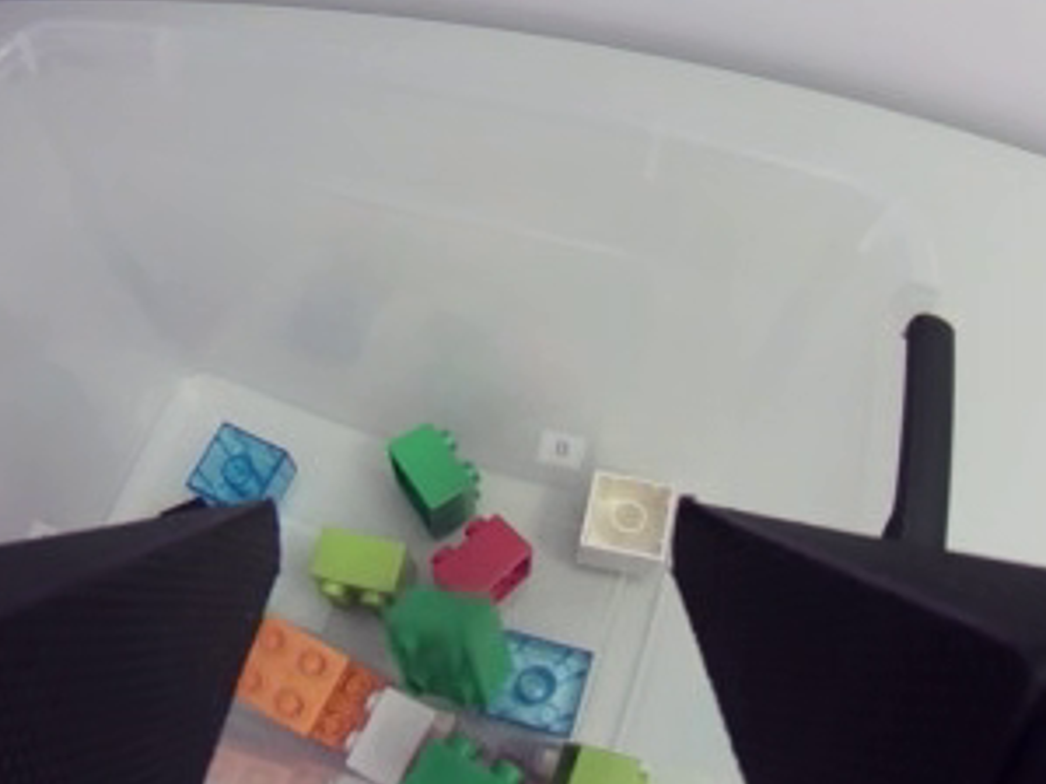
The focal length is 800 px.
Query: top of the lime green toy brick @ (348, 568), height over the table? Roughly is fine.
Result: 3 centimeters
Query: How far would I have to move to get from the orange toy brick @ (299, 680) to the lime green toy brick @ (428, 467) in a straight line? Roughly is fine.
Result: 9 centimeters
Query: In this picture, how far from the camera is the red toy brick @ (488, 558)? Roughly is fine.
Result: 27 centimeters
